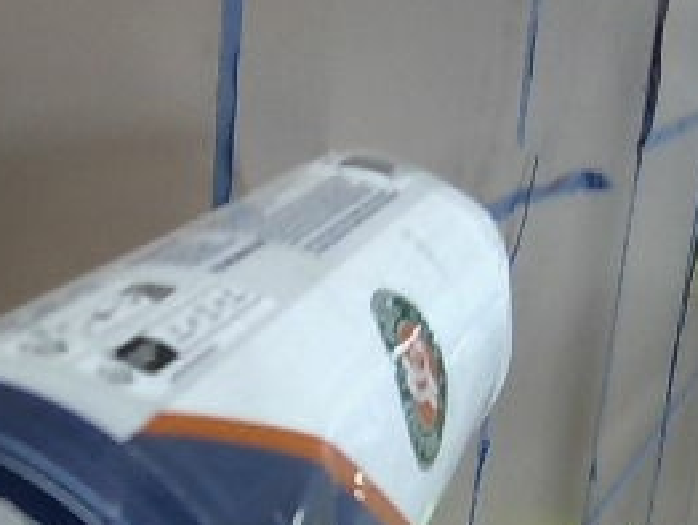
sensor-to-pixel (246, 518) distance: 151 millimeters
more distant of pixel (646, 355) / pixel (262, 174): pixel (646, 355)
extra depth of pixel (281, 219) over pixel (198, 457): 76 millimeters
